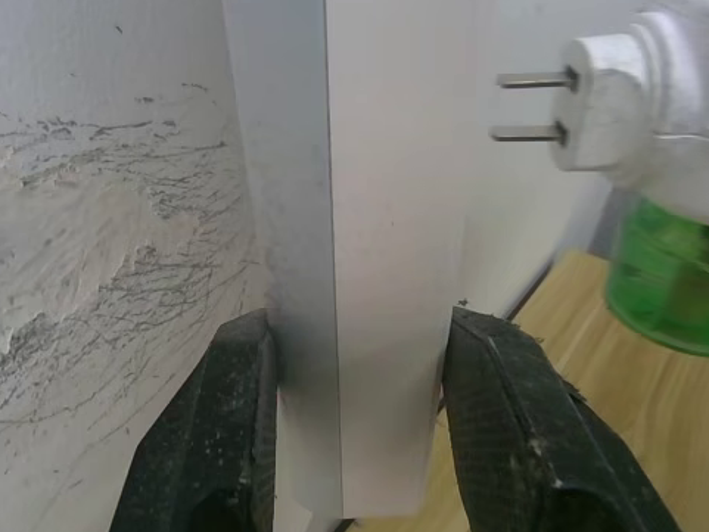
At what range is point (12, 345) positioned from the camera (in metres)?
0.10

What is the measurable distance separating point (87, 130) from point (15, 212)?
0.02 meters

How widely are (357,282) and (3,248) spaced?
2.26 inches

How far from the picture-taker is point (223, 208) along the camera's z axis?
12.5 cm

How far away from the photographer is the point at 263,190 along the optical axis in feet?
0.24

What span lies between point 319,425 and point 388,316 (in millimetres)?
25

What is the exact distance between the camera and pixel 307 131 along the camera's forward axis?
2.70 inches

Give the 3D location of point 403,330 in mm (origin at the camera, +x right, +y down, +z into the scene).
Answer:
(7, 9, 83)

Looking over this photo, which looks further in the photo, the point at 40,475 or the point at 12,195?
the point at 40,475

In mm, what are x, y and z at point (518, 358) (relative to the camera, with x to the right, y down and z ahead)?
(21, 12, 77)

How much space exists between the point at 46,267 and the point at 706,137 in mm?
120

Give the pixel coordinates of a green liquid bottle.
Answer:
[702, 277]

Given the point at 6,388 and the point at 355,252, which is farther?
the point at 6,388

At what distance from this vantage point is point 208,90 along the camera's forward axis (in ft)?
0.36

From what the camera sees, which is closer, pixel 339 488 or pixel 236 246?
pixel 339 488

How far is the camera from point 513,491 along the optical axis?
0.07 meters

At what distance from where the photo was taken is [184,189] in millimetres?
114

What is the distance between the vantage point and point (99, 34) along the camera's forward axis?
0.286 feet
